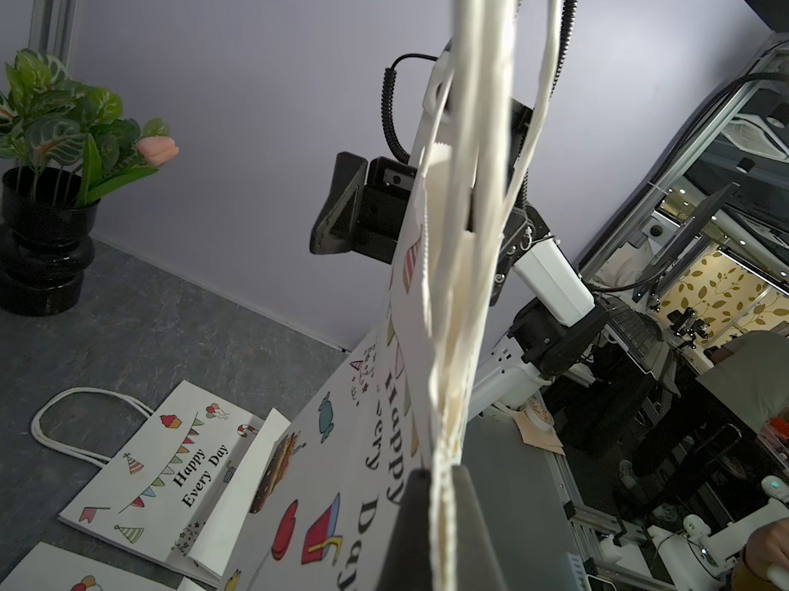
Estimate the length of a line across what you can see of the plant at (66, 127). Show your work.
True size ≈ 14.9 cm
Opposite edges: (29, 191), (91, 86)
Size in the image = sqrt((91 - 29)^2 + (191 - 86)^2) = 122 px
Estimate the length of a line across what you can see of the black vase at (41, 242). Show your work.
True size ≈ 19.7 cm
Opposite edges: (35, 315), (48, 167)
Size in the image = sqrt((48 - 35)^2 + (315 - 167)^2) = 149 px
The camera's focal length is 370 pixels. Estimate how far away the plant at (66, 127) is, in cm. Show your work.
Depth = focal length * true size / size in the image = 370 * 14.9 / 122 = 45.2 cm
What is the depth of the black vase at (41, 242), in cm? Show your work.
Depth = focal length * true size / size in the image = 370 * 19.7 / 149 = 48.9 cm
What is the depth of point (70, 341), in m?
0.533
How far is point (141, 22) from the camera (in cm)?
58.3
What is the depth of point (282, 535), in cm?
14.6
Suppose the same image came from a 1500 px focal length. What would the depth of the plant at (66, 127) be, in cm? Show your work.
Depth = focal length * true size / size in the image = 1500 * 14.9 / 122 = 183.2 cm
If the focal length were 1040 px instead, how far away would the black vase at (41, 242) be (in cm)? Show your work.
Depth = focal length * true size / size in the image = 1040 * 19.7 / 149 = 137.5 cm
